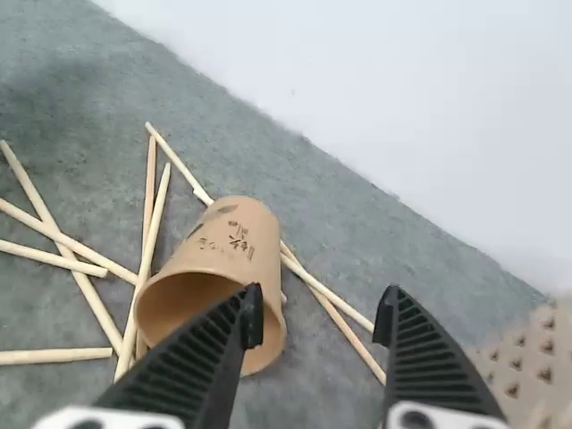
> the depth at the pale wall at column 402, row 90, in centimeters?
Approximately 39.1 centimeters.
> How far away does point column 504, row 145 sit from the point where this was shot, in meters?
0.377 meters.
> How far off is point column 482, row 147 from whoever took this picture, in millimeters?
I'd estimate 386 millimeters.
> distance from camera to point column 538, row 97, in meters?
Depth: 0.345 meters.
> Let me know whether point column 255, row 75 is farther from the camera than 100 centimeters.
No.
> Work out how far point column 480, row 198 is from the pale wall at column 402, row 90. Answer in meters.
The distance is about 0.136 meters.
